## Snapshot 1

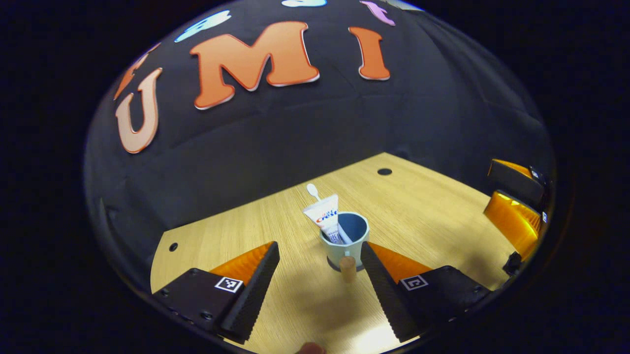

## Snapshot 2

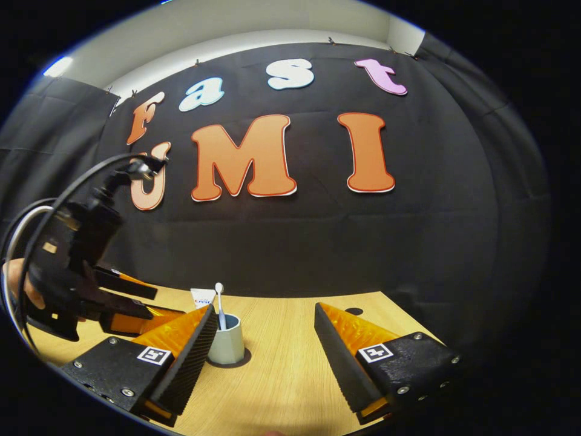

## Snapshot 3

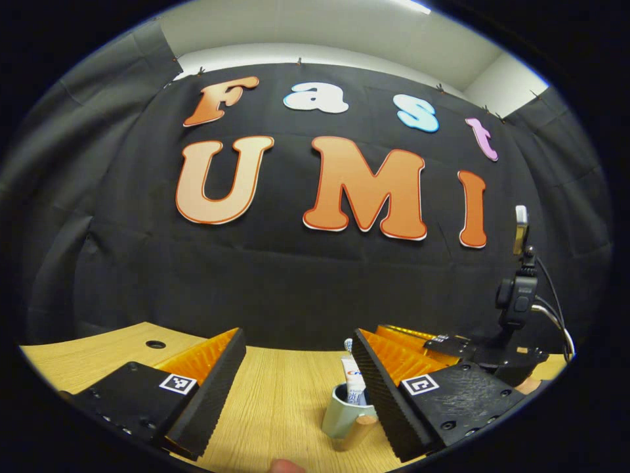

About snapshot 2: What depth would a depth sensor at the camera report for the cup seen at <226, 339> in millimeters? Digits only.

265

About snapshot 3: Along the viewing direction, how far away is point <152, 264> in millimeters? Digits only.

560

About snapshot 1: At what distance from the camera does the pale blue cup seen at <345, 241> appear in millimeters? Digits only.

175

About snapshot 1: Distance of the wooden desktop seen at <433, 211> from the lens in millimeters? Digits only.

257

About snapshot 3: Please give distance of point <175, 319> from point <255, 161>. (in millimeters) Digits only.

672

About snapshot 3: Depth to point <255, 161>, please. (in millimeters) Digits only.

621

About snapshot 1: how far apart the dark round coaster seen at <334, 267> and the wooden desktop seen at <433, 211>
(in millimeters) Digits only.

239

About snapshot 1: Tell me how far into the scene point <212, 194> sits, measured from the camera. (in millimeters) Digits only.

462

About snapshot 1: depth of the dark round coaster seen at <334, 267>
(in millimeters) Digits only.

210

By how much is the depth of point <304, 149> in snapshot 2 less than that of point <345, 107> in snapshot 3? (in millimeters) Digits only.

138

